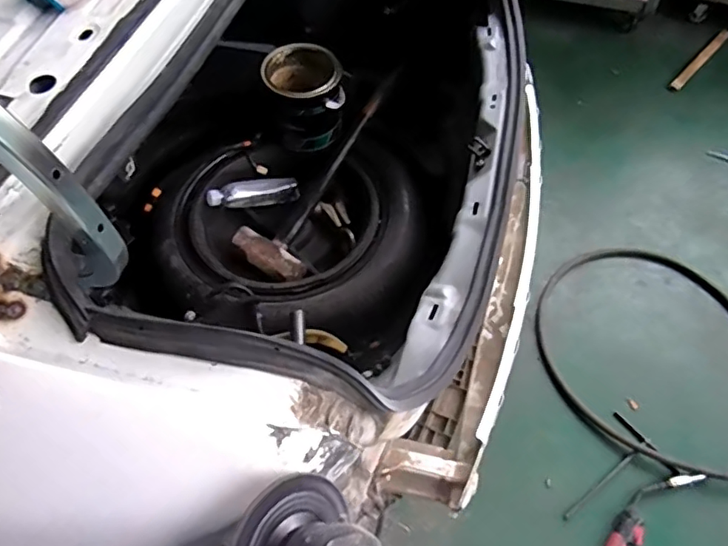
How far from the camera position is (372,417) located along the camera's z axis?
59.4 cm

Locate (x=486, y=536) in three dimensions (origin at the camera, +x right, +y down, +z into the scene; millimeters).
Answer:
(271, 584, 1255)

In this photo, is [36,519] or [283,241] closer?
[36,519]

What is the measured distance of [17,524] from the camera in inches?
15.35

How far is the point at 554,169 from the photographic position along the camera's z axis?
191.9 cm

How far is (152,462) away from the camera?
0.37m

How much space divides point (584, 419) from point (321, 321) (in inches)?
30.96

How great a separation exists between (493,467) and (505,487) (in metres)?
0.05

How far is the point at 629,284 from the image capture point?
5.512ft

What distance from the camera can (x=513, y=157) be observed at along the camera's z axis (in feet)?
3.14

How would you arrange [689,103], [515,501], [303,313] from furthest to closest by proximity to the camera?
[689,103]
[515,501]
[303,313]

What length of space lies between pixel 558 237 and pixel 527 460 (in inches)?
29.22

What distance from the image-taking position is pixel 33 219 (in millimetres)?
448

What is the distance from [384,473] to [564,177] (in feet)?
4.64

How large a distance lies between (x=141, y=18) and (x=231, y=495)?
0.44 meters

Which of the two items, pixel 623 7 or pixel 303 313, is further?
pixel 623 7

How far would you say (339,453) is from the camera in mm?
394

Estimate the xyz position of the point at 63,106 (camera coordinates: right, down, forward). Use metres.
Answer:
(-0.251, -0.139, 0.474)

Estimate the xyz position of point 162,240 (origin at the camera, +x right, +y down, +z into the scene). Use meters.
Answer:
(-0.400, -0.064, 1.124)

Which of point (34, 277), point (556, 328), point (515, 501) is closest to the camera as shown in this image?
point (34, 277)

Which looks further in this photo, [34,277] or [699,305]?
[699,305]

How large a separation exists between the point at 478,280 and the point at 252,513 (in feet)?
1.72

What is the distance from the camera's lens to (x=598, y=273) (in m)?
1.70
